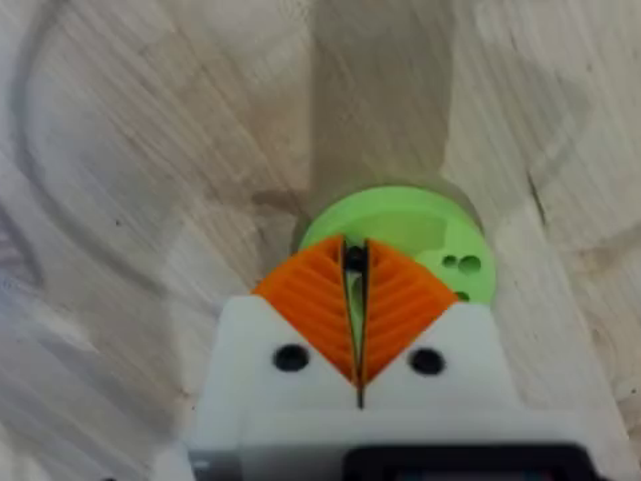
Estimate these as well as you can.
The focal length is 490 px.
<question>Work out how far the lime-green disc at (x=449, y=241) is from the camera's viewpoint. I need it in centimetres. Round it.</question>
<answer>The camera is separated from the lime-green disc at (x=449, y=241) by 20 cm.</answer>
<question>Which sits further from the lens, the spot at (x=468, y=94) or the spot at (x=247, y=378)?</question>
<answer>Of the spot at (x=247, y=378) and the spot at (x=468, y=94), the more remote from the camera is the spot at (x=468, y=94).</answer>
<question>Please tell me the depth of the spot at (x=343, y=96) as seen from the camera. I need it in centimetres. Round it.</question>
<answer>The spot at (x=343, y=96) appears at a camera distance of 19 cm.</answer>
